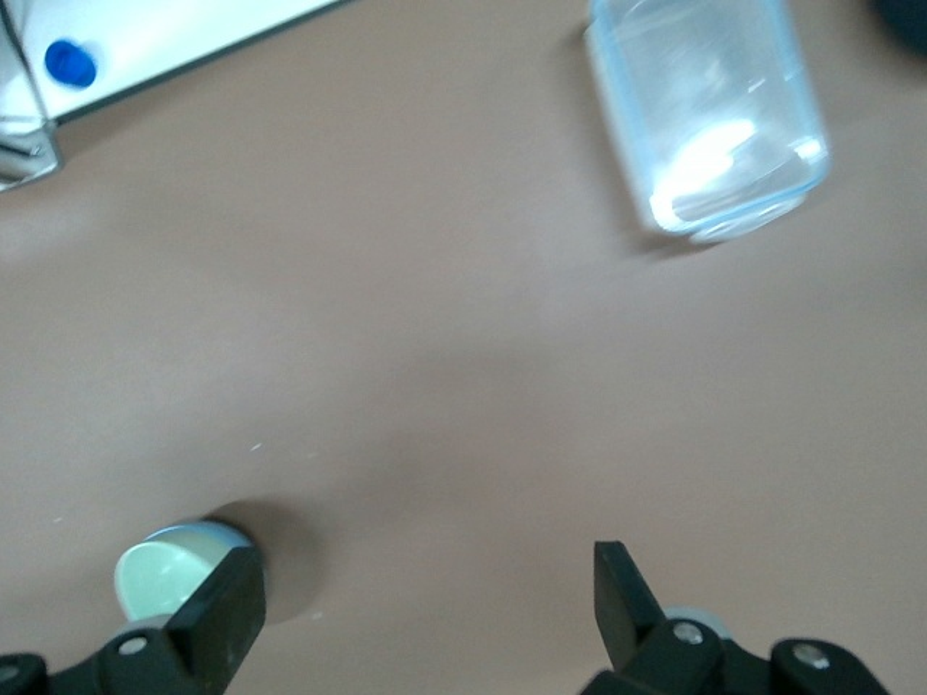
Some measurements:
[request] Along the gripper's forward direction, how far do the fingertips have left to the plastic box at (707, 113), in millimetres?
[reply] 327 mm
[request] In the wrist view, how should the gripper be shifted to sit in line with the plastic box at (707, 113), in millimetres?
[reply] 215 mm right, then 221 mm up
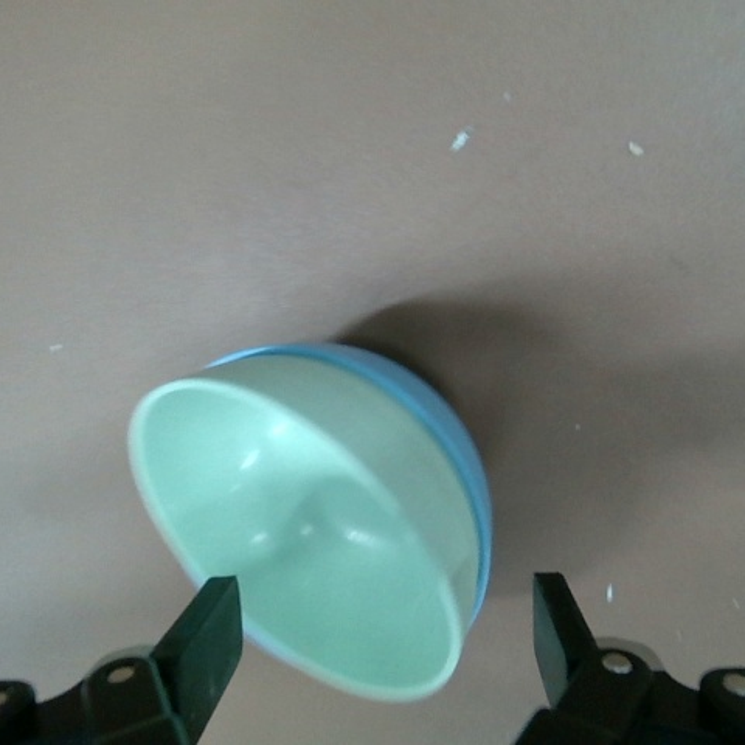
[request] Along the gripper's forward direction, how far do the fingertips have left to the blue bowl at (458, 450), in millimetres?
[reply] 30 mm
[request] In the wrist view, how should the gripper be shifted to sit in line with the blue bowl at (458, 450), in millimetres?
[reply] 21 mm right, then 32 mm up
